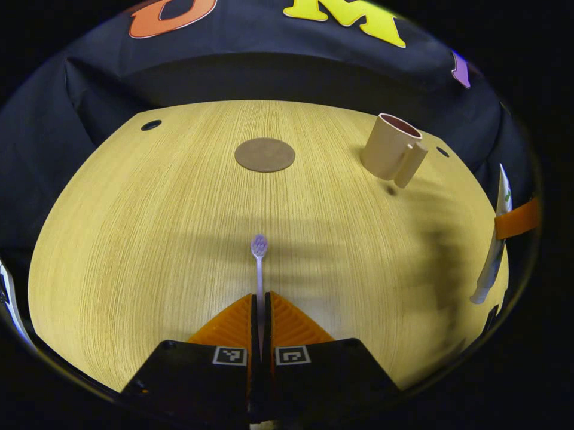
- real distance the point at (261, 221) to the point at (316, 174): 118 millimeters
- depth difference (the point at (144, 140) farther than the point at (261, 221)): 76 millimeters
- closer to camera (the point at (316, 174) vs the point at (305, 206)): the point at (305, 206)
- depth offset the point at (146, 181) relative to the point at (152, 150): -44 millimeters
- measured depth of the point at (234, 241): 190 millimeters
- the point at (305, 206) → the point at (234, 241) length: 97 millimeters
